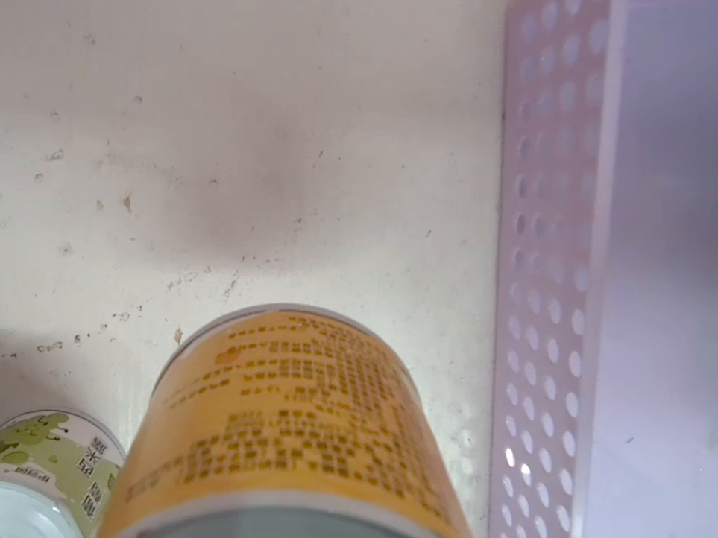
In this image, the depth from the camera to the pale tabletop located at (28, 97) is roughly 19.9 cm.
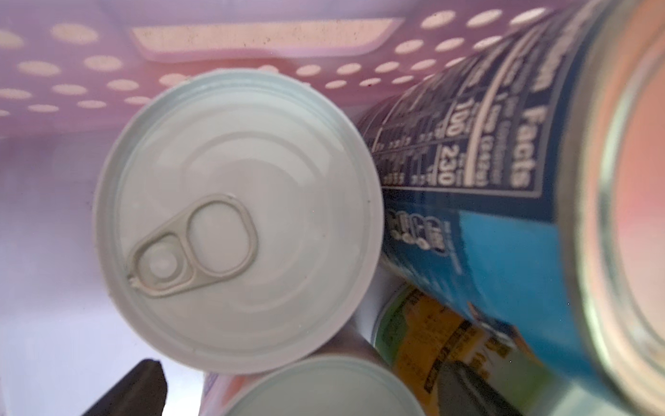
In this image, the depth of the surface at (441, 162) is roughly 8.0 cm.
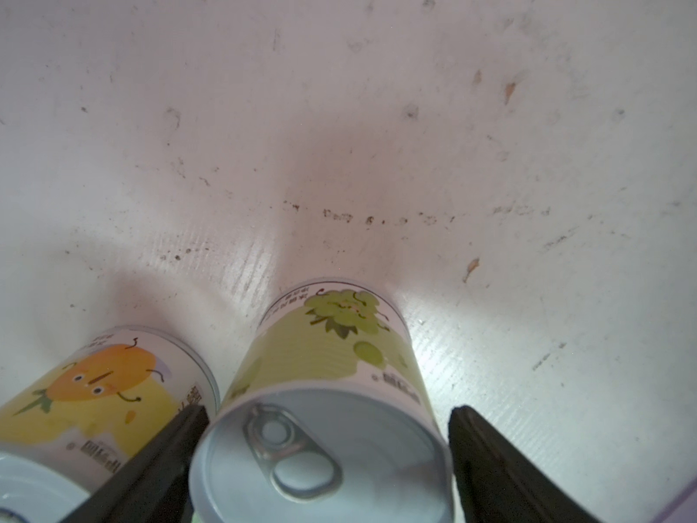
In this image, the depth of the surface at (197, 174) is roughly 11.3 cm.
